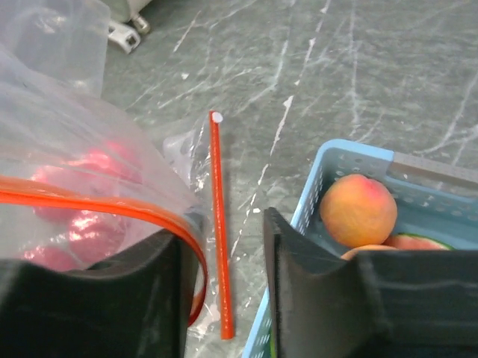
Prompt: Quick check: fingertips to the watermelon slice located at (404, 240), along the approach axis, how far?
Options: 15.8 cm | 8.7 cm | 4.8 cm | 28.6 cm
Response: 4.8 cm

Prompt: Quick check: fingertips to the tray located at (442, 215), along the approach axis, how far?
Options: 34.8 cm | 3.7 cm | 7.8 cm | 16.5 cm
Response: 7.8 cm

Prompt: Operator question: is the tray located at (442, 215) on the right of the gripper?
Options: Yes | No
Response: Yes

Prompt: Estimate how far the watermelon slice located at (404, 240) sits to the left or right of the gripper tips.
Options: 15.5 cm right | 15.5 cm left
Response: 15.5 cm right

